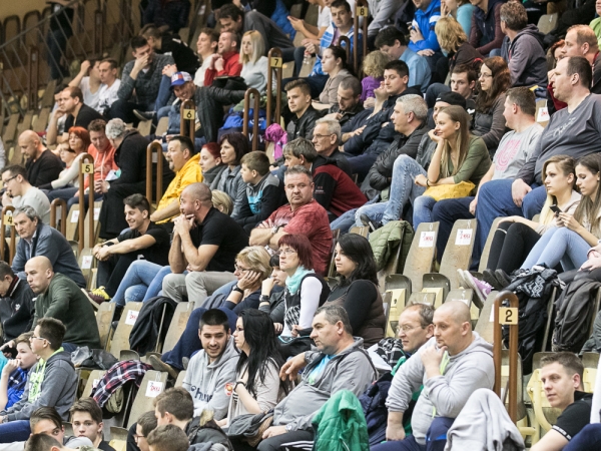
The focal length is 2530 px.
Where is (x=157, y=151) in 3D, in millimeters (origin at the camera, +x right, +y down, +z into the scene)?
(-1043, -538, 18479)

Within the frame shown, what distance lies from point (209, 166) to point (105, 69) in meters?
5.74

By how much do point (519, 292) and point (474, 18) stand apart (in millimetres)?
6762

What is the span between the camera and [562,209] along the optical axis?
1254cm

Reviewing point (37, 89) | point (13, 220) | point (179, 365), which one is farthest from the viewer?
point (37, 89)

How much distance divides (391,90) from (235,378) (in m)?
5.44

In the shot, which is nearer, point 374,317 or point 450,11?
point 374,317

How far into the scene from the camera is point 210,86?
20034mm

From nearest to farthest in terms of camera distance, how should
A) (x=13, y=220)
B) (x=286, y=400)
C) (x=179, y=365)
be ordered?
(x=286, y=400), (x=179, y=365), (x=13, y=220)

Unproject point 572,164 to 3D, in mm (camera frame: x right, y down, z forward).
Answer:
(1359, -303, 12642)

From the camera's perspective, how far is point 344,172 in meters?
15.7

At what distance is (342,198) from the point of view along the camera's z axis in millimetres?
15720

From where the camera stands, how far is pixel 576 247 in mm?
12006

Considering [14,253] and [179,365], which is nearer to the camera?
[179,365]

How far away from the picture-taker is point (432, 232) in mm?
13889

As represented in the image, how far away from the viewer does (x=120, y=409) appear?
14065mm

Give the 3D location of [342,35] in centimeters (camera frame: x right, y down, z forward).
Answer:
(33, -150, 1999)

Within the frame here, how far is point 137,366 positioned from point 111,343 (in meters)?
1.80

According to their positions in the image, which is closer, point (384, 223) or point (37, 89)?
point (384, 223)

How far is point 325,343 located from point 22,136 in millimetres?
10267

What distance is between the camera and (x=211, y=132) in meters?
20.0

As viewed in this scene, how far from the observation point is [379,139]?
55.4 ft

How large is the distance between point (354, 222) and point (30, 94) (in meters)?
12.0
